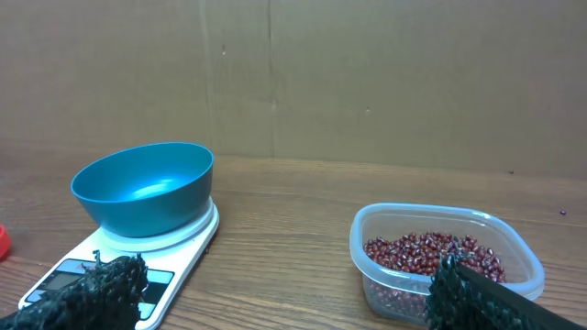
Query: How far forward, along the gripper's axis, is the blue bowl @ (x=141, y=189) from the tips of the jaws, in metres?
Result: 0.312 m ahead.
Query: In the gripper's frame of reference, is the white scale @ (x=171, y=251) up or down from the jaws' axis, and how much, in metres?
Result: Move the gripper 0.168 m down.
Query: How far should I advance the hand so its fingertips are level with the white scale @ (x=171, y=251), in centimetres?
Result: Approximately 20.2 cm.
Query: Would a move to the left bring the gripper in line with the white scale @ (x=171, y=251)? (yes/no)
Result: Yes.
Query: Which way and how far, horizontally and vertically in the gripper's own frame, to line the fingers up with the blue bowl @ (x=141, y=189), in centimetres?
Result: It's 22.4 cm left and 14.6 cm down in the gripper's frame.
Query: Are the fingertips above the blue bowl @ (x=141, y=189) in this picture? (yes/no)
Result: No.
